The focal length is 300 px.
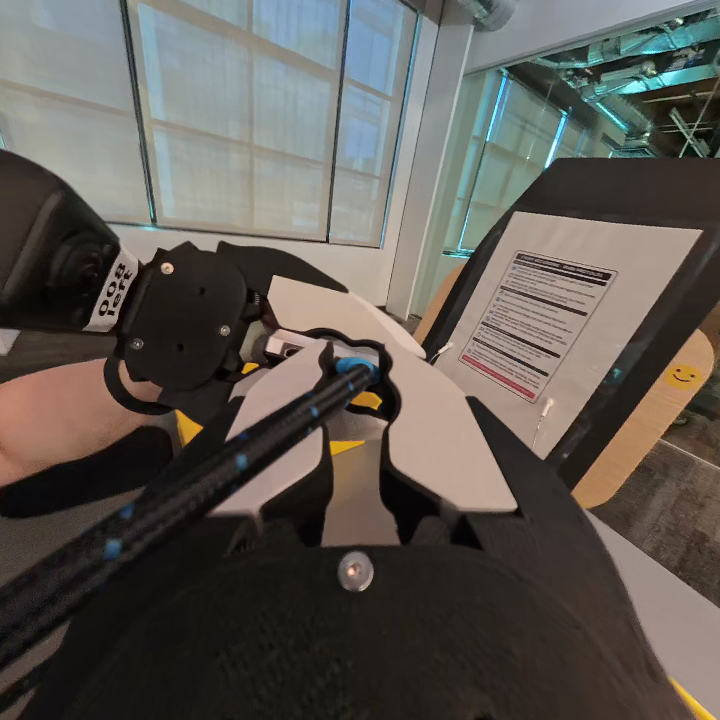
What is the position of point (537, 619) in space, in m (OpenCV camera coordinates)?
(0.026, 0.038, 0.045)

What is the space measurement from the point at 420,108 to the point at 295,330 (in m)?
3.92

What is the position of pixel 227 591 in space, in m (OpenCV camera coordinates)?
(-0.021, 0.037, 0.048)

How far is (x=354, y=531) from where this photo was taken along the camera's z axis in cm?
41.4

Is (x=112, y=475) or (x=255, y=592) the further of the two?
(x=112, y=475)

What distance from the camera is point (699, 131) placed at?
12.724ft

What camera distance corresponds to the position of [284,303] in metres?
0.16

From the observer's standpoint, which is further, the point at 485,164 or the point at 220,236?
the point at 485,164

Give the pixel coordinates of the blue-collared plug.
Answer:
(351,362)

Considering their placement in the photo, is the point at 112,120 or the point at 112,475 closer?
the point at 112,475

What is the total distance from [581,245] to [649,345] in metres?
0.14

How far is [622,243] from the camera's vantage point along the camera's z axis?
34.2 cm

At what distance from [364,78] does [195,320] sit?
11.976 feet

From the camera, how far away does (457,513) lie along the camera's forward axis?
0.06m

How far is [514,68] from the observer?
346.2 centimetres

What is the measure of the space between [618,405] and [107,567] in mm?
425

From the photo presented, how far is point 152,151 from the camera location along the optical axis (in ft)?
7.21

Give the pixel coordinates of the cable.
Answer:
(218,463)

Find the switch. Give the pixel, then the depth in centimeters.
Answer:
[286,345], 14.9 centimeters

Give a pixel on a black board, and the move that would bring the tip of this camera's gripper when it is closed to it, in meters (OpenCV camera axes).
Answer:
[623,187], offset (0.351, -0.223, 0.256)

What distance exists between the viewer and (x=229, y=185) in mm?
2543
